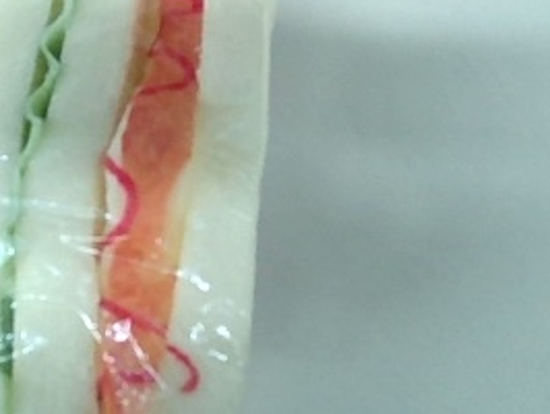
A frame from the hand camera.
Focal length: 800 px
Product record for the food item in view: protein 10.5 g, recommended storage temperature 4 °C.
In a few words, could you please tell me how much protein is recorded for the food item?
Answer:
10.5 g of protein
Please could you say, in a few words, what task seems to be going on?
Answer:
Possibly handling a packaged sandwich
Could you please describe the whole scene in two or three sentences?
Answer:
A sandwich in clear, shiny plastic wrap fills the left side of the photo, seen close up. Between its pale layers of bread are an orange-red filling with thin pinkish-red strips and, at the far left, a wavy green filling. The right side shows only a plain, blurry grey area.
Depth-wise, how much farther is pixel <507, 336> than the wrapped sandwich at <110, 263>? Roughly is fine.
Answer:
7 inches
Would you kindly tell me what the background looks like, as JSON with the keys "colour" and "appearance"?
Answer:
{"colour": "grey", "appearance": "plain and blurry"}
